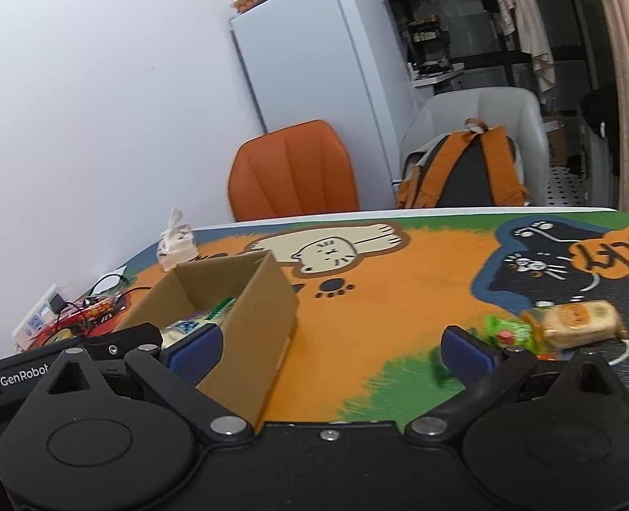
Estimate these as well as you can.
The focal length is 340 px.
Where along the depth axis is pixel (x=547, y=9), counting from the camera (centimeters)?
187.1 cm
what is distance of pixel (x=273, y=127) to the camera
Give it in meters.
1.336 m
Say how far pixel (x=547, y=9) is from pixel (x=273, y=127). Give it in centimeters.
275.8 cm
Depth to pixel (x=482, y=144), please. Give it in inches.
29.7 in
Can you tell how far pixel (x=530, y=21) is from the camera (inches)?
61.6 in
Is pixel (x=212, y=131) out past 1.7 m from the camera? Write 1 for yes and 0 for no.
0
